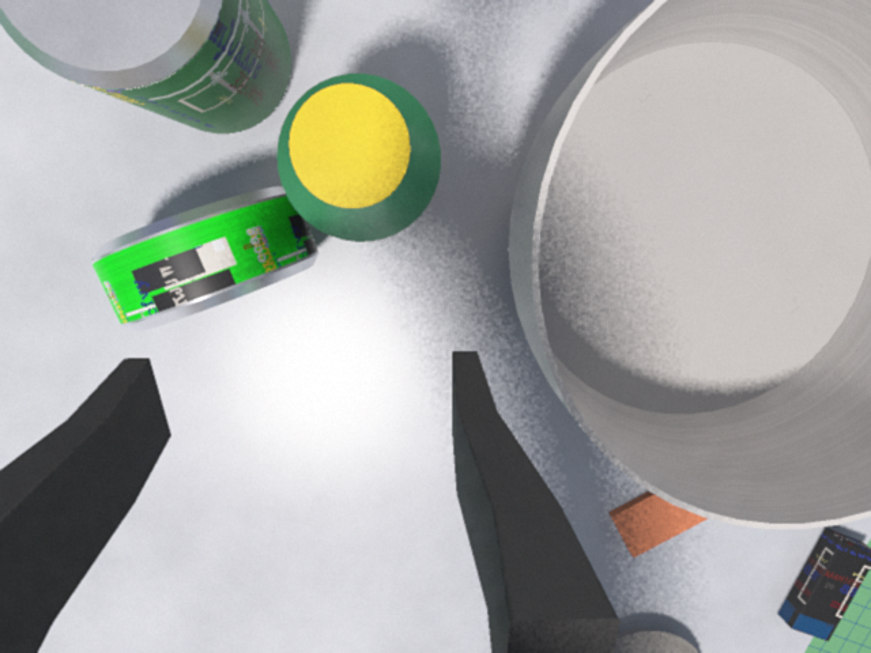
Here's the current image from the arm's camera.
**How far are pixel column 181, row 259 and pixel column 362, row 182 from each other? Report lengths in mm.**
95

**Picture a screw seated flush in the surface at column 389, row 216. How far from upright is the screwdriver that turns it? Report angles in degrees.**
66

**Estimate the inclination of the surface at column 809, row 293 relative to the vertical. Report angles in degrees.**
90

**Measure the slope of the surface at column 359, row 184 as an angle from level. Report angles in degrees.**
0

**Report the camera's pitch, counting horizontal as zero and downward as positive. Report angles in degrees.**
78

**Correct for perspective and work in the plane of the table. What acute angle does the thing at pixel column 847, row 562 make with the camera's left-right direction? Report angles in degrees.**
68

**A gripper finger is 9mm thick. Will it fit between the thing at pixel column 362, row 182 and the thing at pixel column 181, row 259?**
No

